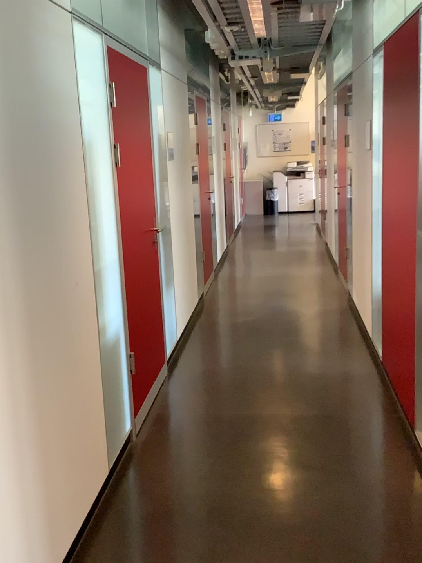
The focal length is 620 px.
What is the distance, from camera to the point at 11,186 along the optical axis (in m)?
1.97

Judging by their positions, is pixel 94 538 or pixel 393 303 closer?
pixel 94 538

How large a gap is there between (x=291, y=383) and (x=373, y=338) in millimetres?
749

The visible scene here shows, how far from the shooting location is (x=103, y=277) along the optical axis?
295 centimetres

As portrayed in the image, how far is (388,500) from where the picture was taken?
2813mm

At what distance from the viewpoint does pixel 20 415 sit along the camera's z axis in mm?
2046

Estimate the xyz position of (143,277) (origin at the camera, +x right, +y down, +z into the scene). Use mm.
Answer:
(-407, -27, 3802)

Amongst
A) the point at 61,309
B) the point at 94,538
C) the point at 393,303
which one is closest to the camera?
the point at 61,309

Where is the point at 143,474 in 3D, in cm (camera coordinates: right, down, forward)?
(-33, 95, 312)

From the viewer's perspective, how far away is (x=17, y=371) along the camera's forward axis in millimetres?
2020

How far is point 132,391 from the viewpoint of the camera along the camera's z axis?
3.55 metres

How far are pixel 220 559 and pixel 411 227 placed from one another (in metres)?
1.87

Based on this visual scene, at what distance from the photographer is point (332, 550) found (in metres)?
2.50

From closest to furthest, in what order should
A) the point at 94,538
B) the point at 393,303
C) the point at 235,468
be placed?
1. the point at 94,538
2. the point at 235,468
3. the point at 393,303

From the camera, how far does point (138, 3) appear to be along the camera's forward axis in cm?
443

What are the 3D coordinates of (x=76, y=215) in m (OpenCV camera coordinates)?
(-0.57, -0.28, 2.61)

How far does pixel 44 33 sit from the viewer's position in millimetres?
2280

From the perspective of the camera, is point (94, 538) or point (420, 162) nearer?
point (420, 162)

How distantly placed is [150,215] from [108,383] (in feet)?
4.22

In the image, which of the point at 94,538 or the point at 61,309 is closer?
the point at 61,309

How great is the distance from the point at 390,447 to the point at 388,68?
6.71 feet

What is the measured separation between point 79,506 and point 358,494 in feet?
4.05

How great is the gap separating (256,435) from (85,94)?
200 cm
